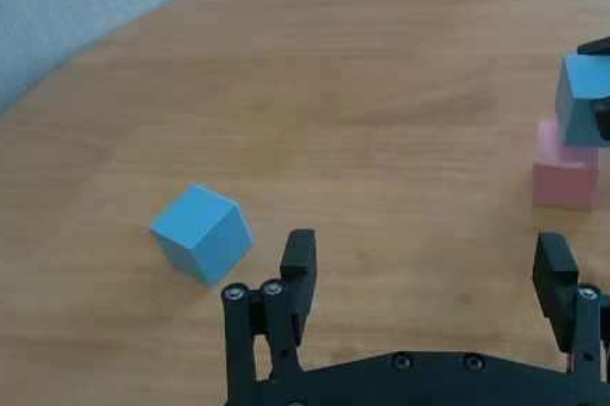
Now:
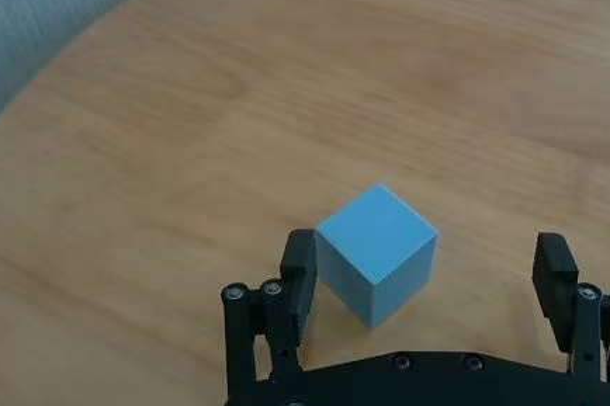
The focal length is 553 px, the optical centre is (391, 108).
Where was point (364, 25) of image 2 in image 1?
[201, 79]
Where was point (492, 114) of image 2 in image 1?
[303, 115]
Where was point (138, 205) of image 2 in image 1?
[29, 261]
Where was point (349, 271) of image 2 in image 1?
[177, 248]
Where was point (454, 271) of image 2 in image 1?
[273, 232]
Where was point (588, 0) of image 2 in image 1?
[382, 7]
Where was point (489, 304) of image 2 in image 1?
hidden
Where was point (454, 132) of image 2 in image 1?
[273, 137]
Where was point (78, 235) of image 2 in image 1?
out of view
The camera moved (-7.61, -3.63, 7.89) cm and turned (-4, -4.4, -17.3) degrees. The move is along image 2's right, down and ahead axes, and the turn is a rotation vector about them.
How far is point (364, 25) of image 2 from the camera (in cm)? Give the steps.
Same point in image 1: (201, 79)
Lens distortion: small
Without the rotation = (201, 79) rotated by (4, 4.4, 17.3) degrees = (268, -7)
Parallax in x = 268 - 364 = -96 px
Pixels from centre = 268 - 391 = -123 px
Depth = (focal length · move right - pixels from centre · move ahead) / parallax = (553 · (-7.61) - (-123) · 7.89) / (-96) = (-4208.33 - (-970.47)) / (-96) = -3237.86 / (-96) = 33.7 cm
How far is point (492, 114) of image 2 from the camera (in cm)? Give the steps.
Same point in image 1: (303, 115)
Lens distortion: small
Without the rotation = (303, 115) rotated by (4, 4.4, 17.3) degrees = (353, 57)
Parallax in x = 353 - 492 = -139 px
Pixels from centre = 353 - 391 = -38 px
Depth = (focal length · move right - pixels from centre · move ahead) / parallax = (553 · (-7.61) - (-38) · 7.89) / (-139) = (-4208.33 - (-299.82)) / (-139) = -3908.51 / (-139) = 28.1 cm
